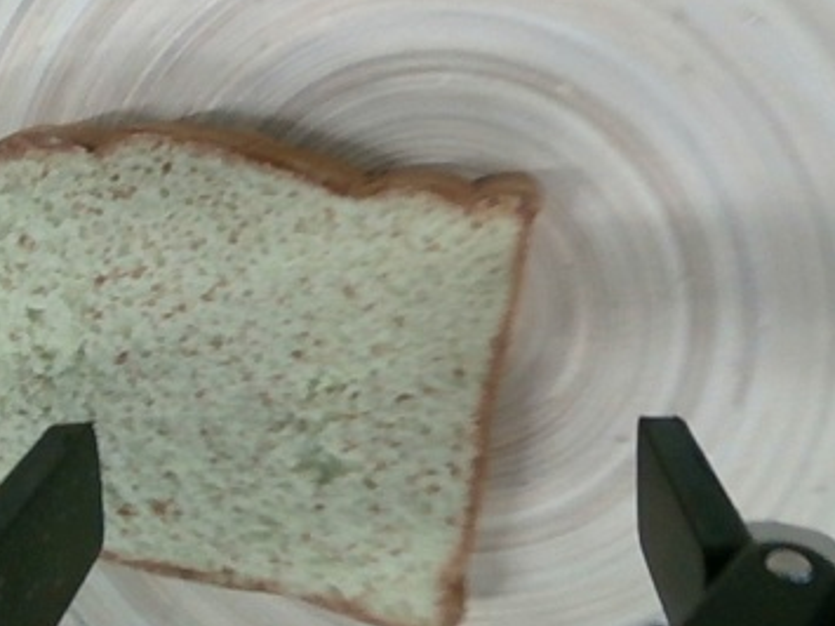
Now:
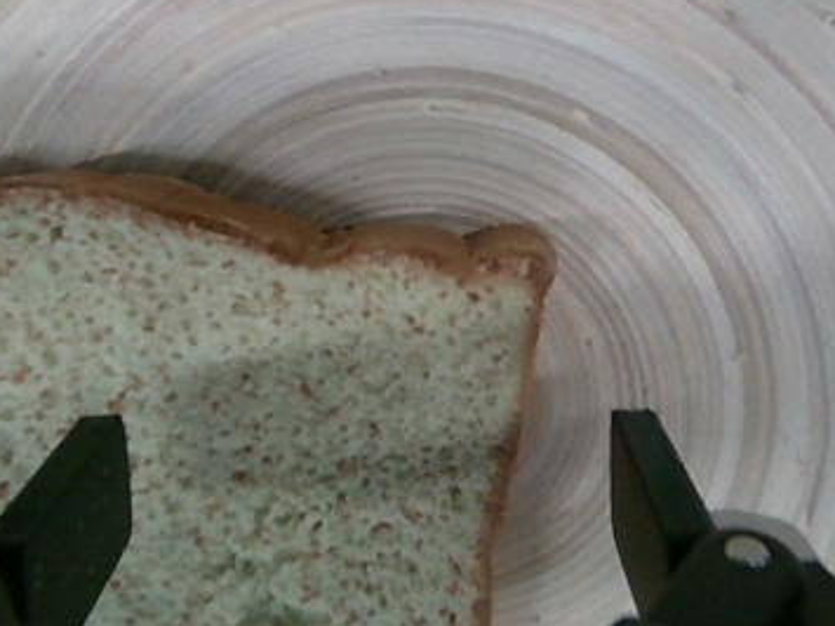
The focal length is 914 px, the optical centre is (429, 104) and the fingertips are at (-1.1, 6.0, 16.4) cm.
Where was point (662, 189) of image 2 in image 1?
[626, 147]
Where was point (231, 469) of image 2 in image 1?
[291, 349]
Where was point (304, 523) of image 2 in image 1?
[345, 392]
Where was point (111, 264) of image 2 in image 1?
[206, 192]
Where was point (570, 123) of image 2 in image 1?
[556, 95]
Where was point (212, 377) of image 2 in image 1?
[279, 279]
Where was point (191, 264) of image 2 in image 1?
[265, 194]
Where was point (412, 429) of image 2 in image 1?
[428, 323]
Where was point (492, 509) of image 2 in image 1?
[488, 387]
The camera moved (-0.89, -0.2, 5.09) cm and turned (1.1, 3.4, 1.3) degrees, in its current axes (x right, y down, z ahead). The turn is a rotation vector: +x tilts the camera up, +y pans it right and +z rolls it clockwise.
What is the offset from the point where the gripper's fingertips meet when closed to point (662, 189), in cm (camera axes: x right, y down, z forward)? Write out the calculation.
Same point in image 1: (626, 147)
Lens distortion: small
Corrected for the turn = (626, 147) rotated by (-1.1, -3.4, -1.3) degrees = (571, 160)
Shift in x = 571 - 662 = -91 px
Pixels from centre = 571 - 429 = 142 px
Depth = (focal length * move right - pixels from centre * move ahead) / shift = (914 * (-0.89) - 142 * 5.09) / (-91) = (-813.46 - 722.78) / (-91) = -1536.24 / (-91) = 16.9 cm
Right of the camera = (x - centre x) * depth / focal length = (662 - 429) * 16.9 / 914 = 4.3 cm
Down from the camera = (y - centre y) * depth / focal length = (189 - 104) * 16.9 / 914 = 1.6 cm
Offset = (right, down, depth) - fingertips = (4.3, 1.6, 16.9) - (-1.1, 6.0, 16.4) = (5.4, -4.4, 0.5) cm
Between the fingers? no
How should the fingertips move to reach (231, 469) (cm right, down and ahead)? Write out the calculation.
Same point in image 1: (291, 349)
Lens distortion: small
Corrected for the turn = (291, 349) rotated by (-1.1, -3.4, -1.3) degrees = (240, 374)
Shift in y = 374 - 469 = -95 px
Pixels from centre = 374 - 104 = 270 px
Depth = (focal length * move down - pixels from centre * move ahead) / shift = (914 * (-0.2) - 270 * 5.09) / (-95) = (-182.8 - 1374.3) / (-95) = -1557.1 / (-95) = 16.4 cm
Right of the camera = (x - centre x) * depth / focal length = (231 - 429) * 16.4 / 914 = -3.6 cm
Down from the camera = (y - centre y) * depth / focal length = (469 - 104) * 16.4 / 914 = 6.5 cm
Offset = (right, down, depth) - fingertips = (-3.6, 6.5, 16.4) - (-1.1, 6.0, 16.4) = (-2.5, 0.5, 0.0) cm
Between the fingers? maybe
